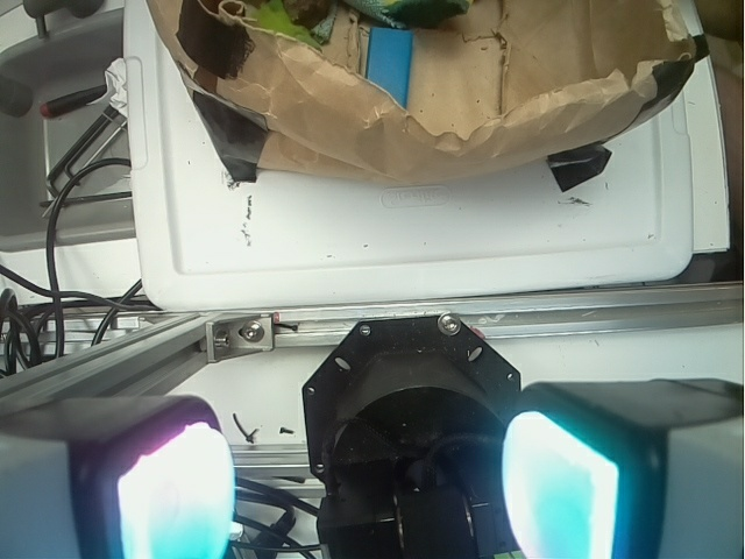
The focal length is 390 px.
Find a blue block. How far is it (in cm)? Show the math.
Position in the image: (389, 47)
Edges: (367, 65), (409, 69)
Span in pixels = √((409 - 367)² + (69 - 65)²) = 42 px
True span ≈ 2.9 cm
Distance from the camera = focal length × true span / span in pixels = 390 × 2.9 / 42 = 26.9 cm
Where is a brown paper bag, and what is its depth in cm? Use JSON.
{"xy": [518, 82], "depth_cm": 26.6}
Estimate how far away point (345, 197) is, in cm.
29.8
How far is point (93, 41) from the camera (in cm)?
32.4
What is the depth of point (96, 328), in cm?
33.4
